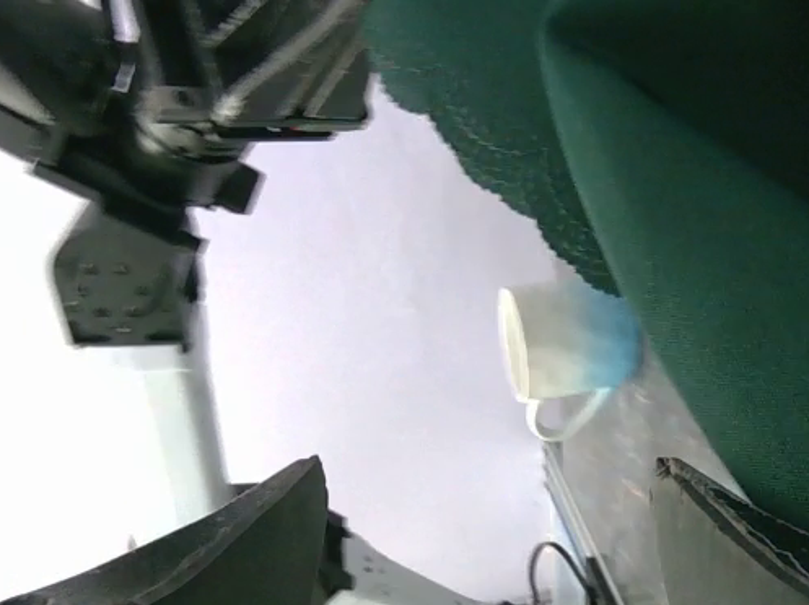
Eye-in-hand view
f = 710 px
What is the lateral distance, with direction, from the gripper tips to the blue-and-white cup at pixel 565,350? Measure in cm.

5.2 centimeters to the right, roughly.

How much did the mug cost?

The photo can't tell us how much the mug cost.

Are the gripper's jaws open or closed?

Open

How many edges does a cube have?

12 edges

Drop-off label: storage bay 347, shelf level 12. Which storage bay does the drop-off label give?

The label gives storage bay 347.

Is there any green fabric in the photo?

Yes, there is green fabric in the photo.

